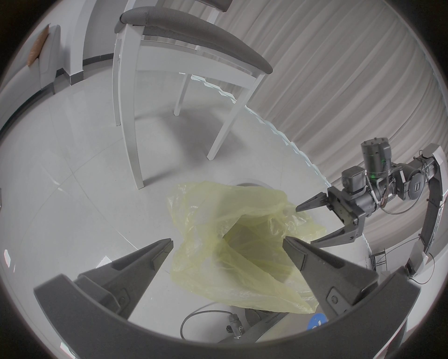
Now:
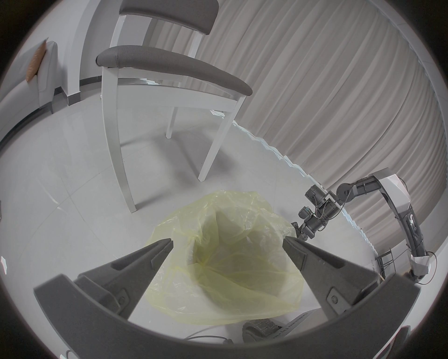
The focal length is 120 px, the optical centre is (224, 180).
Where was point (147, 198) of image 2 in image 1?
[155, 174]
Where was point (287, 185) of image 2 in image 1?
[293, 172]
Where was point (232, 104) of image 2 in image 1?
[251, 81]
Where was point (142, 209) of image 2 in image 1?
[150, 185]
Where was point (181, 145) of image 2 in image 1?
[189, 123]
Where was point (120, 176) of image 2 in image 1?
[130, 147]
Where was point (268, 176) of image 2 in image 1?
[275, 160]
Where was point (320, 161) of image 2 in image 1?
[326, 151]
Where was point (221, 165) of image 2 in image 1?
[230, 145]
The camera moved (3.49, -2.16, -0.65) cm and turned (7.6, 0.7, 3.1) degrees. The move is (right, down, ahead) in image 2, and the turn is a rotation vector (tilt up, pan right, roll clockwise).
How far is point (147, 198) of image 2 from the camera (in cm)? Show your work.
In image 1: (155, 174)
Lens distortion: too large to triangulate
Estimated depth ≈ 41.1 cm
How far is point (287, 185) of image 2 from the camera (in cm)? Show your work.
In image 1: (293, 172)
Lens distortion: too large to triangulate
Estimated depth ≈ 95.2 cm
